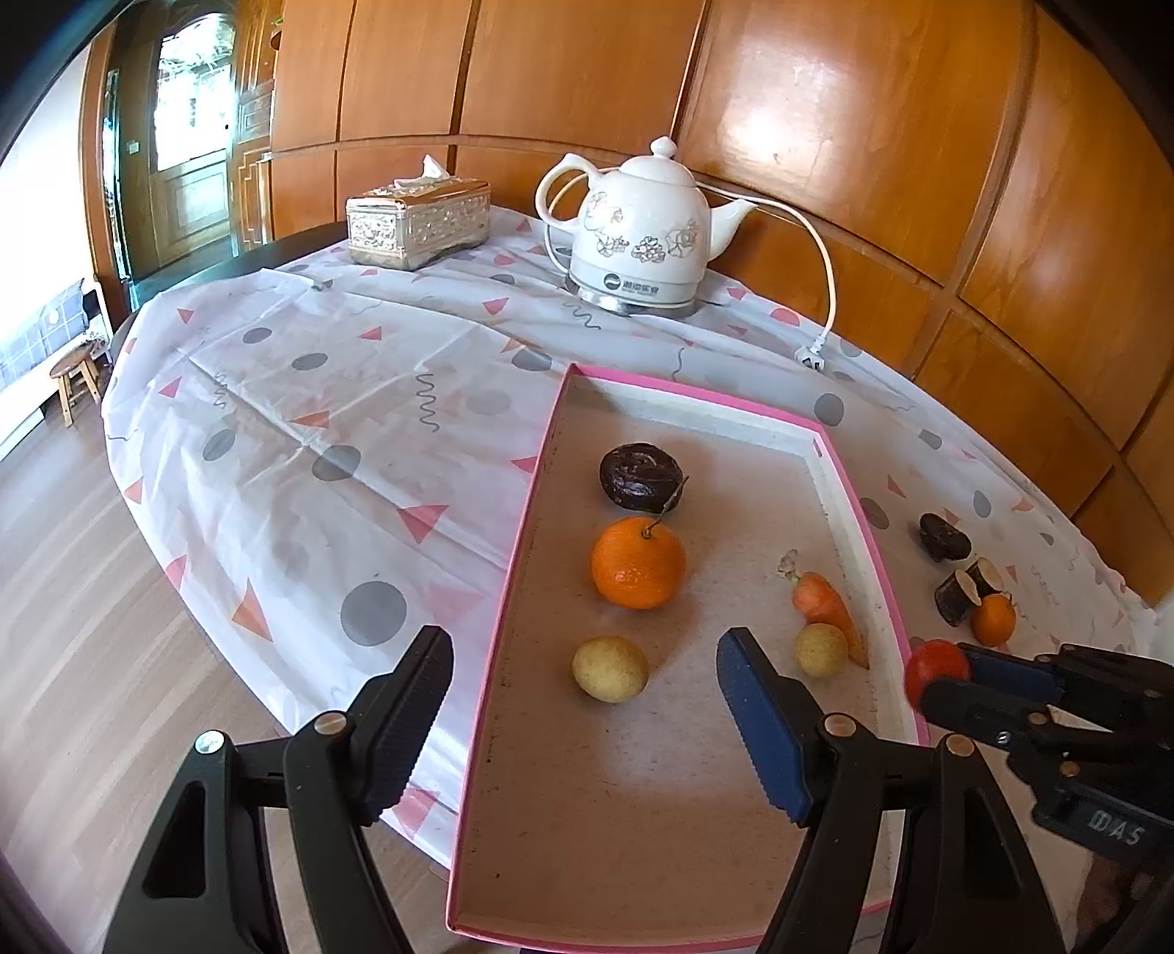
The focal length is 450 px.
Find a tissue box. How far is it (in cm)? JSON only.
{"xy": [405, 223], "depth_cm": 41.3}
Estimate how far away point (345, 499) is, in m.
0.215
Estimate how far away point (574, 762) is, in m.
0.149
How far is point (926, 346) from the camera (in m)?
0.416
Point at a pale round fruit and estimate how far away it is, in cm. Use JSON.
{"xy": [609, 667], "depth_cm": 15.6}
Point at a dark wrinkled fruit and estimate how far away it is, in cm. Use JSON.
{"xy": [637, 475], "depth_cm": 22.7}
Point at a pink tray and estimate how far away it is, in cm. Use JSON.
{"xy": [625, 826], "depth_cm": 13.5}
